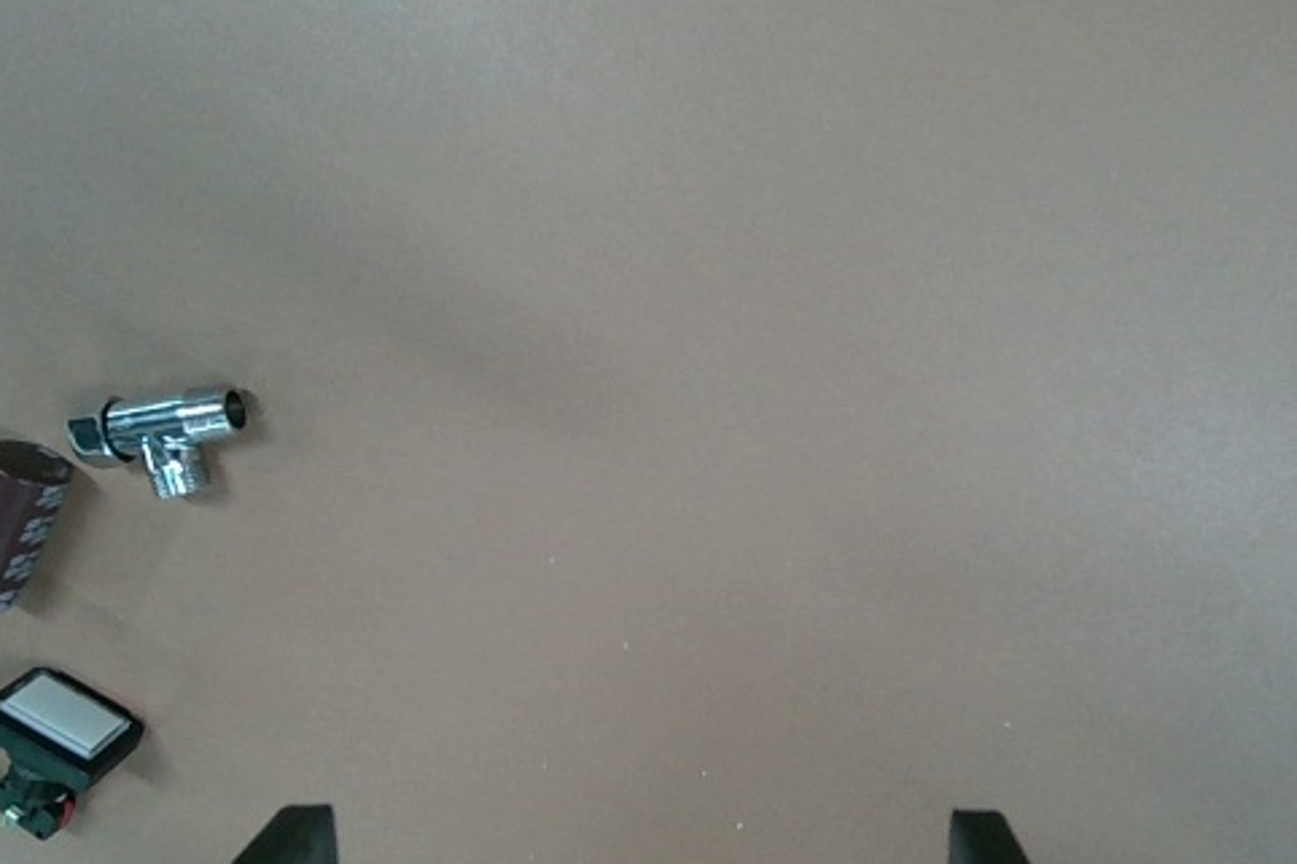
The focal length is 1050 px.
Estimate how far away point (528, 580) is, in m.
0.392
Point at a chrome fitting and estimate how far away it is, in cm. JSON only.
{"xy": [165, 434], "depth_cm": 37.2}
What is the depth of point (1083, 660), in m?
0.382
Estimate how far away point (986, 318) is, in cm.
36.0
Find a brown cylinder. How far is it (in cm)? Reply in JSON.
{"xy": [14, 491], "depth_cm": 37.4}
